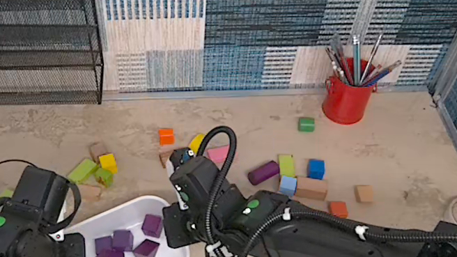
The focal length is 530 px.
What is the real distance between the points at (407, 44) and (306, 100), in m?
0.250
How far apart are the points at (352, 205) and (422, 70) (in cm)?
42.1
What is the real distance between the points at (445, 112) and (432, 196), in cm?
30.1
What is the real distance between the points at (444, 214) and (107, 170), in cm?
66.3
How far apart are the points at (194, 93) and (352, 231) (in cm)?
75.0
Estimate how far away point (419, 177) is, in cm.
107.8
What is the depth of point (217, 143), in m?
1.149
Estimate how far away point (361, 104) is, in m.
1.167
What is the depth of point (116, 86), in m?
1.252
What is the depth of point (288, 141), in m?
1.160
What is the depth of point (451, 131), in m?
1.216
